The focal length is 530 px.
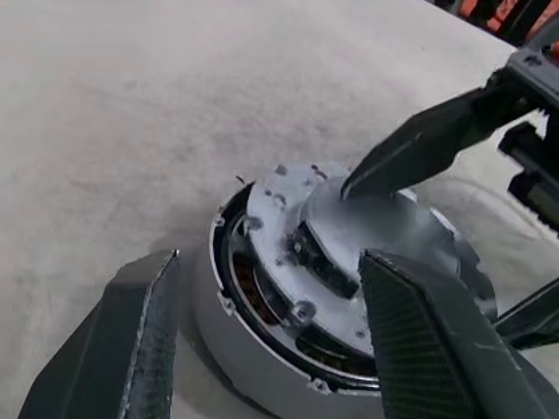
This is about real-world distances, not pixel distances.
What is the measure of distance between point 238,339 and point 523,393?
0.085 m

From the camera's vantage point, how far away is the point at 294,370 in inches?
5.17

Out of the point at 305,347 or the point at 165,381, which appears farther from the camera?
the point at 305,347

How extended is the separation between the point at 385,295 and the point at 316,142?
181 millimetres

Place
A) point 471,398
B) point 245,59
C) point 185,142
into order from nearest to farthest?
point 471,398
point 185,142
point 245,59

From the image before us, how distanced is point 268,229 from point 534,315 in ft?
0.250

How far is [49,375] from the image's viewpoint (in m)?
0.065

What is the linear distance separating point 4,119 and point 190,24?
0.490ft

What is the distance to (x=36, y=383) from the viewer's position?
0.209 feet

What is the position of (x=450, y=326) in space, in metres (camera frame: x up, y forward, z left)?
(-0.016, 0.072, -0.023)

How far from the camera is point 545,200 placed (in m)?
0.196

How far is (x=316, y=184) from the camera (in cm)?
18.5

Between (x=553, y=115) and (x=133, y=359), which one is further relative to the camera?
(x=553, y=115)

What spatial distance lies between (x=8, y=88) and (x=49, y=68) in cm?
2.6

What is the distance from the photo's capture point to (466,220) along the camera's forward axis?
27.4cm

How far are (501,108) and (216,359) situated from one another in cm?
13.8

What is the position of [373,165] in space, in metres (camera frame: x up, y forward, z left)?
(0.014, 0.179, -0.031)

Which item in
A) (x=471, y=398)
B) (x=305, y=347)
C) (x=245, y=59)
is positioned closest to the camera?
(x=471, y=398)

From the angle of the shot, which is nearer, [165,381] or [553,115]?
[165,381]

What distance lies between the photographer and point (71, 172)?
0.608 ft

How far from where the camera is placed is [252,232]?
15.5 centimetres

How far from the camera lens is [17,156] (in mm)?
181

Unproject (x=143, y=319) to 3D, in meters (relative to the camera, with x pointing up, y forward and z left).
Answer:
(-0.016, 0.071, 0.019)
